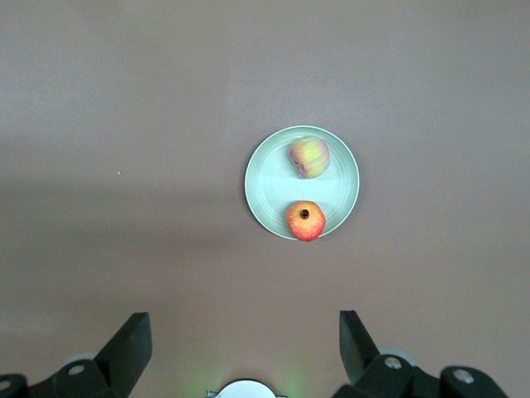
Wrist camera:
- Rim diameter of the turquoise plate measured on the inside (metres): 0.212 m
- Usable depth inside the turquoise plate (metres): 0.014 m
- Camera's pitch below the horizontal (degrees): 80 degrees
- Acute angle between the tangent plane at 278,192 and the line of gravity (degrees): 88 degrees
